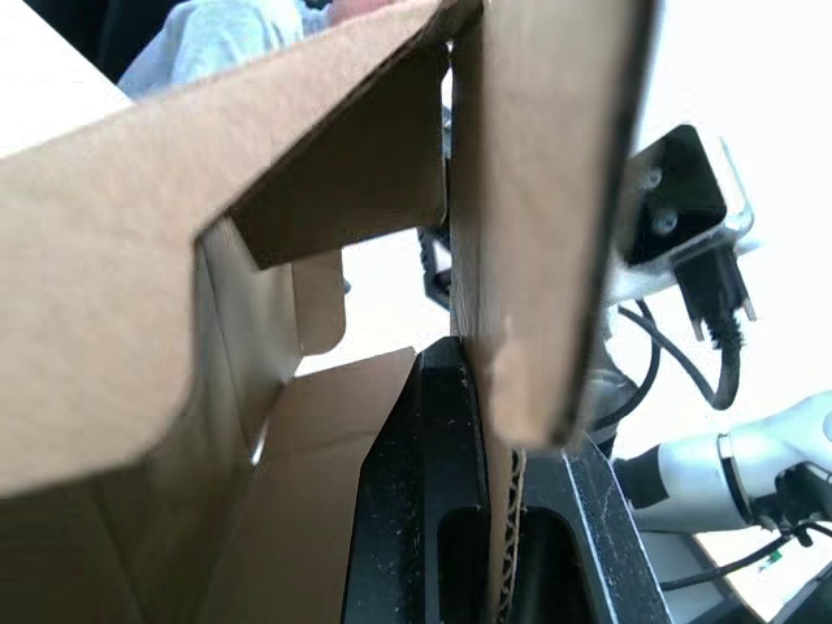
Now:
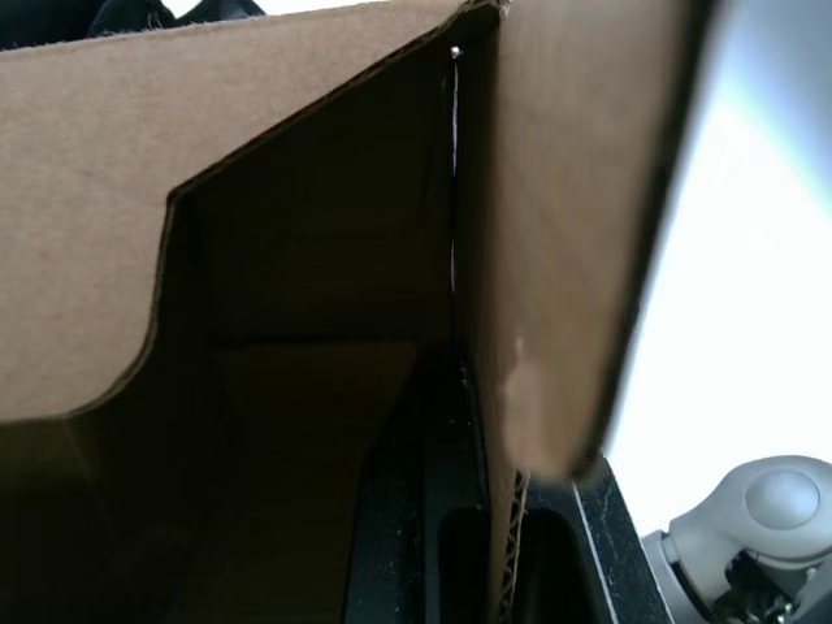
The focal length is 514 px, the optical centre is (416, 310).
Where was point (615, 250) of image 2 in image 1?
on the gripper
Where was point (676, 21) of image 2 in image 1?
on the gripper
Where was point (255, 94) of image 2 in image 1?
moved
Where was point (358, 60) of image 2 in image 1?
moved
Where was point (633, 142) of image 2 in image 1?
on the gripper
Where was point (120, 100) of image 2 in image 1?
moved
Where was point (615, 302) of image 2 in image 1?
on the gripper
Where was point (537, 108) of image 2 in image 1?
moved
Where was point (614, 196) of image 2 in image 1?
on the gripper
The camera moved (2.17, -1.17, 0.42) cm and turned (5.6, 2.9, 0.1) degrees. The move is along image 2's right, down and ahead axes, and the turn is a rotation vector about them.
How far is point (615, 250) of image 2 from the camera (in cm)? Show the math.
Same point in image 1: it moves with the camera, so can't triangulate
Estimated depth ≈ 3.9 cm
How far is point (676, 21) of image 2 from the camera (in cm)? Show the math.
Same point in image 1: it moves with the camera, so can't triangulate
Estimated depth ≈ 3.2 cm
